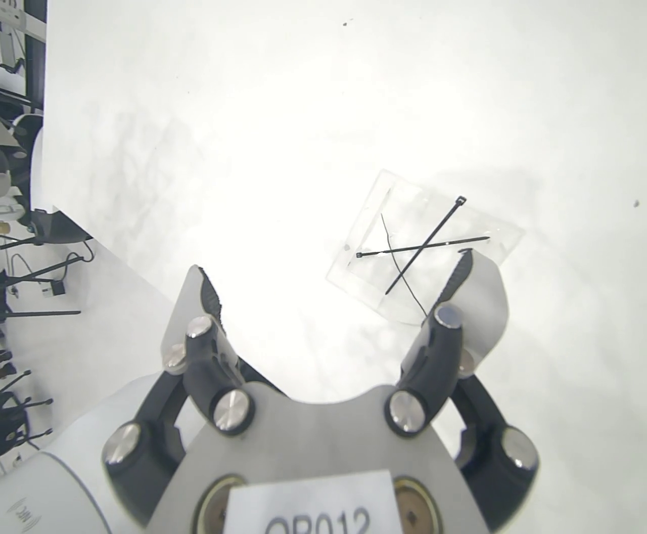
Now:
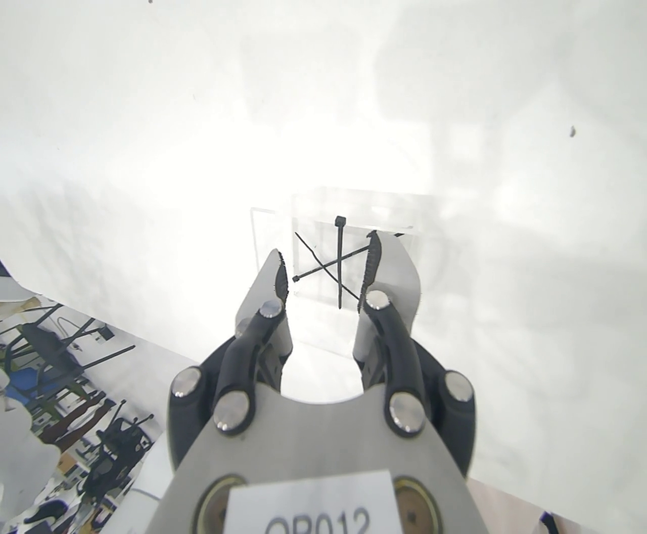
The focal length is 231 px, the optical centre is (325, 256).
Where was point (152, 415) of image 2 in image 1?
[51, 401]
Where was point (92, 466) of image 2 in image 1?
out of view
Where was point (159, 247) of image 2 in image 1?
[231, 197]
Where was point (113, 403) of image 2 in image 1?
[13, 371]
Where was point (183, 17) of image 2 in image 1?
[364, 41]
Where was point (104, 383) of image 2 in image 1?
[18, 343]
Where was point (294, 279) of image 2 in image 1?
[357, 255]
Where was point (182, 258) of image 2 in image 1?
[249, 212]
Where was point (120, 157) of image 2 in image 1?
[244, 114]
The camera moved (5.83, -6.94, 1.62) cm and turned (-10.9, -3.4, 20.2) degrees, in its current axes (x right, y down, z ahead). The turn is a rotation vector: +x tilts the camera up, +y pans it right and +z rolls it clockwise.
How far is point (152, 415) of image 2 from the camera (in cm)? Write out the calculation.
Same point in image 1: (51, 401)
Lens distortion: too large to triangulate
Depth: about 324.8 cm
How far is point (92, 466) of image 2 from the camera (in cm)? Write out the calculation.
Same point in image 1: out of view, so can't triangulate
Depth: about 296.0 cm
